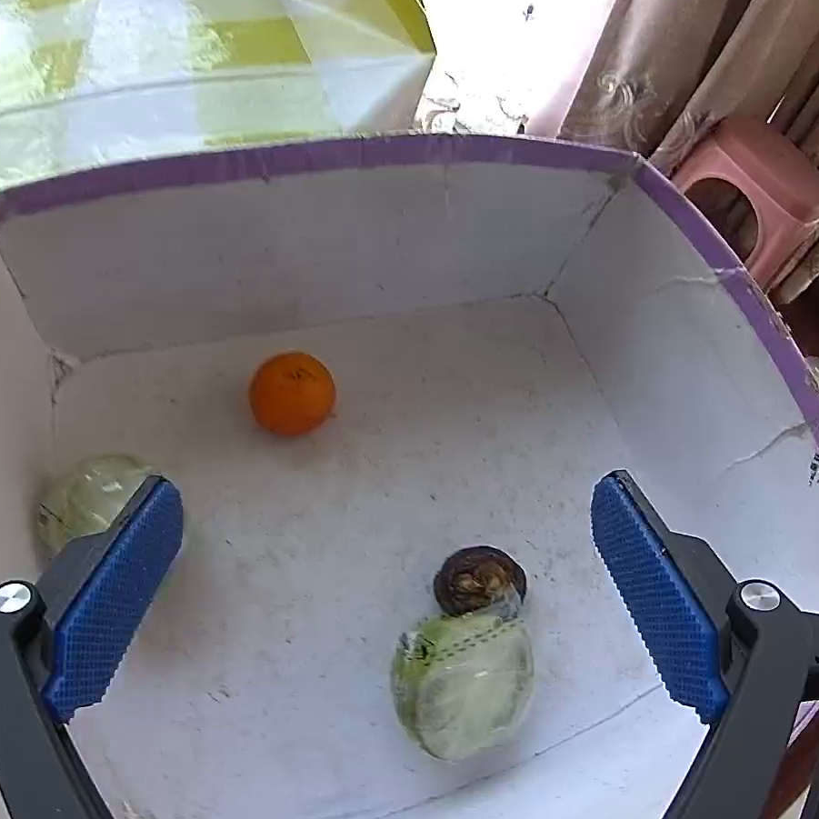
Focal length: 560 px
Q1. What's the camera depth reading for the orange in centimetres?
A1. 23.5

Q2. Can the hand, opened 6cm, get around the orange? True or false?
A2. True

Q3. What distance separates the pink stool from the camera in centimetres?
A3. 81.9

